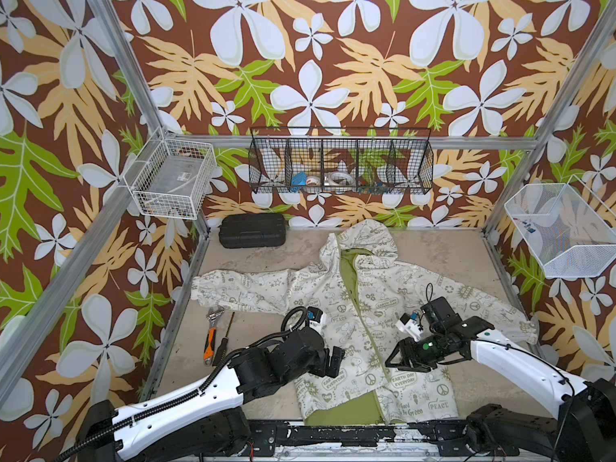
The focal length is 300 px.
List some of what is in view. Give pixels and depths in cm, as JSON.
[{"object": "larger tape roll", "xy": [347, 179], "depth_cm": 99.5}, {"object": "black wire shelf basket", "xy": [298, 159], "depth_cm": 97.7}, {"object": "white wire basket", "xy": [173, 179], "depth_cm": 87.3}, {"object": "white mesh basket", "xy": [571, 233], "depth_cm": 83.0}, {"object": "blue object in basket", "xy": [301, 179], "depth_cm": 94.4}, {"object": "black plastic case", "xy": [236, 230], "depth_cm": 116.1}]
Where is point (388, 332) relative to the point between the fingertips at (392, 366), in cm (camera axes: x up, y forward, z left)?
5.6, 13.8, -1.8
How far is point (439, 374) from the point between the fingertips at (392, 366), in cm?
16.4
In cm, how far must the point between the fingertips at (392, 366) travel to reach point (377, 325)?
17.5
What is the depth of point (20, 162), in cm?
52.0
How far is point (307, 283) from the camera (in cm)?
103.0
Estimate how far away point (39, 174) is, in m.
0.550
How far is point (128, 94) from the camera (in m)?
0.813
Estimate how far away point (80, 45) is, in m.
0.653
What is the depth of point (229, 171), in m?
1.060
